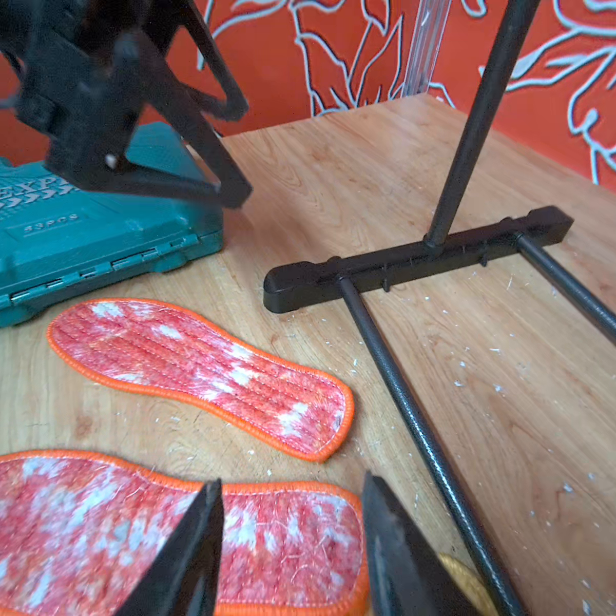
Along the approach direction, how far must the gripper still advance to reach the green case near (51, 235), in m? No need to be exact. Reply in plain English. The forward offset of the green case near (51, 235) from the gripper's fingertips along the gripper's pointing direction is 0.20m.
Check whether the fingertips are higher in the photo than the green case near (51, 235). No.
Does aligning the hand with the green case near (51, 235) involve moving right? No.
